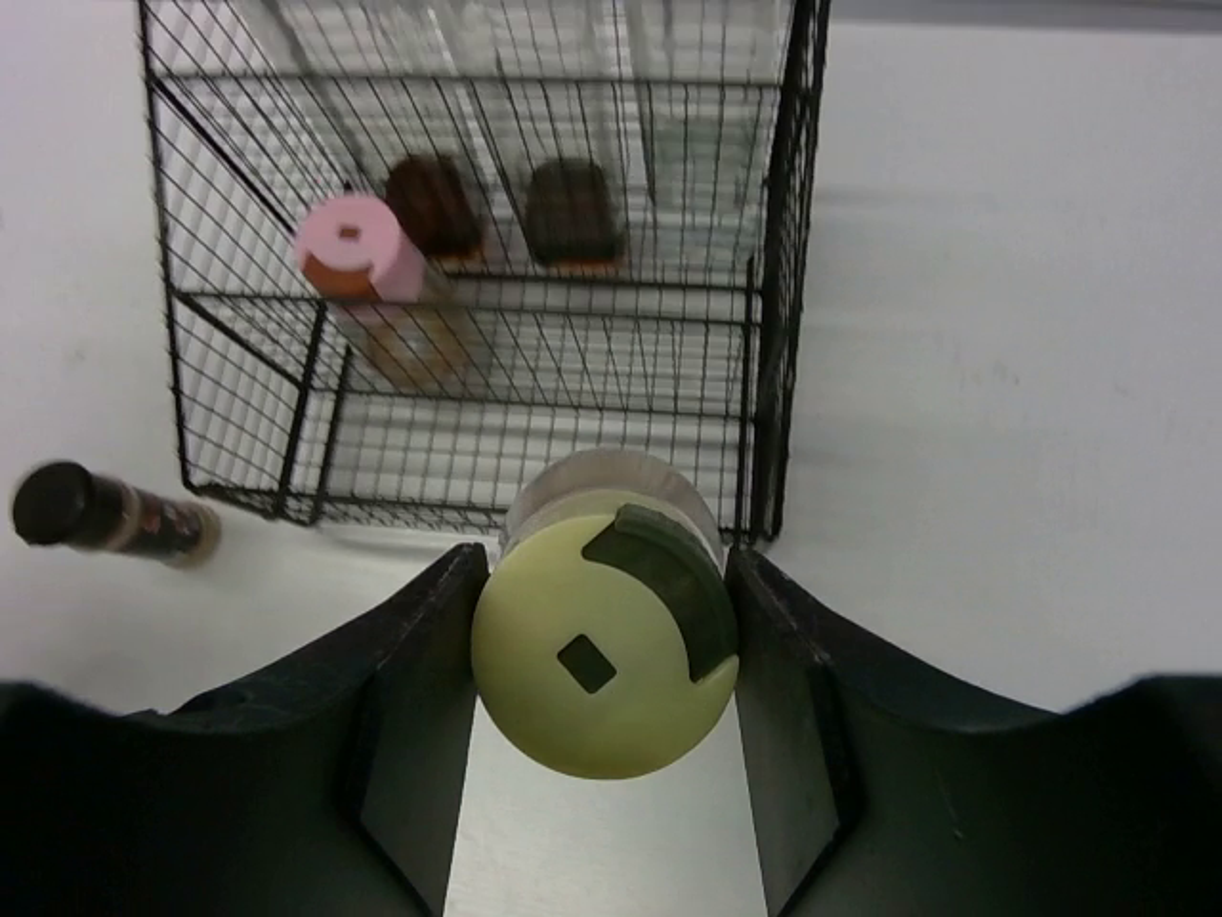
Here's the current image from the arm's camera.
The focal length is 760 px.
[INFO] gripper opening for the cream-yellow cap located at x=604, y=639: 4 cm.
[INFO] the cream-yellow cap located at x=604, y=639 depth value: 12 cm.
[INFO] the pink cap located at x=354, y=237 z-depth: 32 cm.
